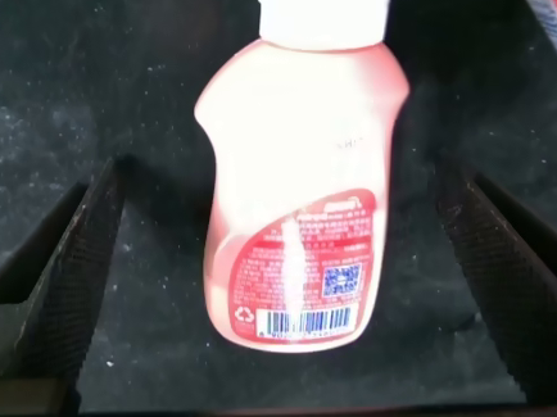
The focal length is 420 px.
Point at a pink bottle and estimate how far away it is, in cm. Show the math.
Pixel: (295, 199)
Opposite edges: (214, 153), (390, 153)
Size in pixels = 390 − 214 = 176 px
Actual size ≈ 4.4 cm
Depth = focal length × actual size / size in pixels = 420 × 4.4 / 176 = 10.5 cm
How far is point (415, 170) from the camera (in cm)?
13.0
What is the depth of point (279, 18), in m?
0.090
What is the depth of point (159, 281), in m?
0.149
